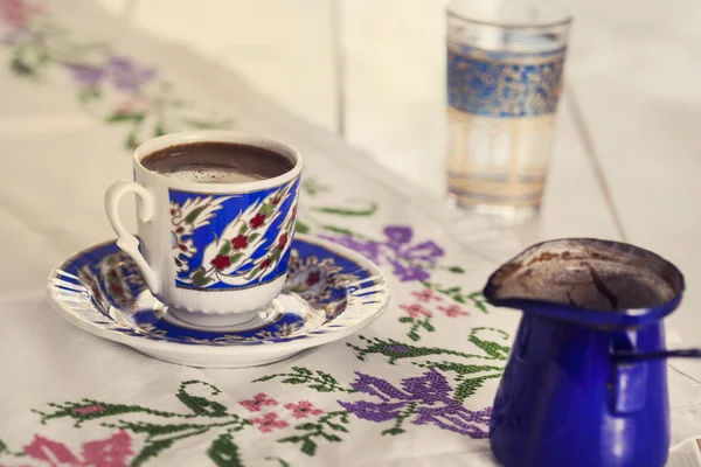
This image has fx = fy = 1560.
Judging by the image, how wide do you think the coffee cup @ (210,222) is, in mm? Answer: ~63 millimetres.
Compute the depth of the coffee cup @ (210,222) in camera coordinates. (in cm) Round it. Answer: ~52 centimetres.
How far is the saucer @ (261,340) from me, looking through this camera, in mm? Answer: ~521 millimetres.
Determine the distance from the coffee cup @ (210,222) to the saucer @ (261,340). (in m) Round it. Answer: ~0.04 metres.
